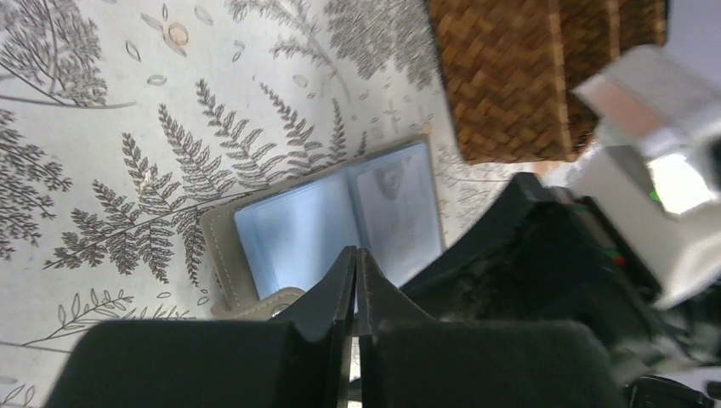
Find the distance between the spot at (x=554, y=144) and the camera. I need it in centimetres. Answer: 23.4
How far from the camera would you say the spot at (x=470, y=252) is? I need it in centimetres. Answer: 16.9
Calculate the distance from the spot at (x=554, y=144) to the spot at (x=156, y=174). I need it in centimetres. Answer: 22.7
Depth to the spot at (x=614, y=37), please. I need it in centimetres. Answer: 27.0
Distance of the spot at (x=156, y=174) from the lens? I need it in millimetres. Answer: 147
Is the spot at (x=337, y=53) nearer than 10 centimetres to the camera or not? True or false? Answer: false
